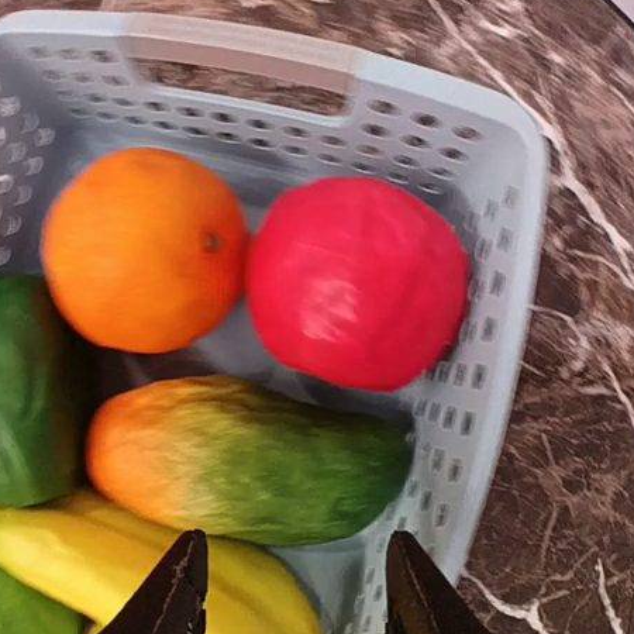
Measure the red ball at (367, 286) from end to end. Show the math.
Physical span ≈ 7.1 cm
Opposite edges: (253, 244), (460, 321)
Apparent span = √((460 - 253)² + (321 - 244)²) = 221 px
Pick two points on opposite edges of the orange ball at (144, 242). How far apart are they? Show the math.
Physical span ≈ 7.0 cm
Opposite edges: (134, 352), (153, 150)
Apparent span = √((153 - 134)² + (352 - 150)²) = 203 px
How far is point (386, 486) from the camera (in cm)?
16.4
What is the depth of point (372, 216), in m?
0.14
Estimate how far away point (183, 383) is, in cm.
16.6
